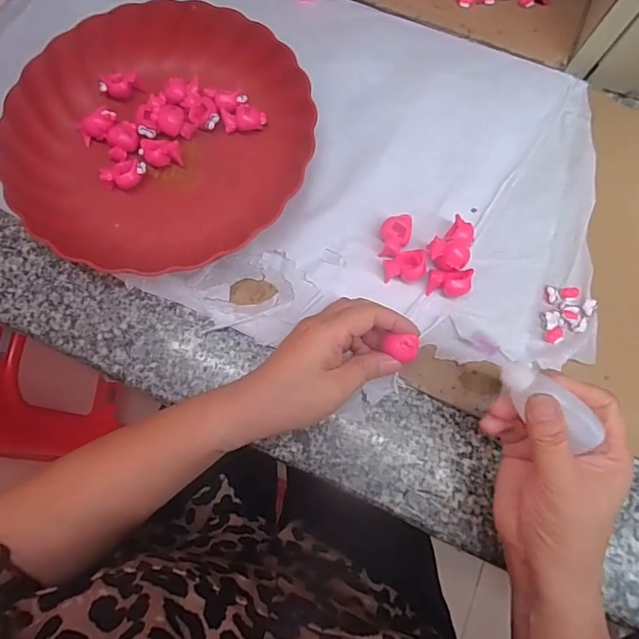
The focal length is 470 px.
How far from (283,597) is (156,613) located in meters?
0.071

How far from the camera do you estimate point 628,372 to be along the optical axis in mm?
380

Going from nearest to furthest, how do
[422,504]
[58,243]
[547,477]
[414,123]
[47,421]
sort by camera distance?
[547,477], [58,243], [422,504], [414,123], [47,421]

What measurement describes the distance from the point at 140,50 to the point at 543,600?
1.684 ft

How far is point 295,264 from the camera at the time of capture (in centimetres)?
37.5

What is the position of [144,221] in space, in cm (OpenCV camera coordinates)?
(-14.5, -8.4, 37.6)

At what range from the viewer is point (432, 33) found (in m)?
0.424

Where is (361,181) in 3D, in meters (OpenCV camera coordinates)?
(0.035, -0.120, 0.390)

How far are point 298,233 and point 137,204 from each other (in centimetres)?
13.7

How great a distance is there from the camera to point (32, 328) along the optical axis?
367 millimetres

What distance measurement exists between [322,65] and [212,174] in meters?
0.137

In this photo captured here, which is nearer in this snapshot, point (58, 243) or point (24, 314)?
point (58, 243)

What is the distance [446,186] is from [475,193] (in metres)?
0.025

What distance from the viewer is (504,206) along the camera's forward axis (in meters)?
0.389

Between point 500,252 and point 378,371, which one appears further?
point 500,252

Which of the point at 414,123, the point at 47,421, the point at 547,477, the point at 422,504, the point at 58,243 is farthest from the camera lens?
the point at 47,421

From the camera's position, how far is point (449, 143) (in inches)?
15.73

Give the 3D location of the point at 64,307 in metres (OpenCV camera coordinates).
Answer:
(-0.206, -0.012, 0.371)

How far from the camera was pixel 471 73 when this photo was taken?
1.336ft

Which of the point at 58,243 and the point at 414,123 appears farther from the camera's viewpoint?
the point at 414,123

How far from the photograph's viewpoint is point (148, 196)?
0.384m

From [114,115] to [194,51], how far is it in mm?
94

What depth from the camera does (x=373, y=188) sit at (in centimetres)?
39.0
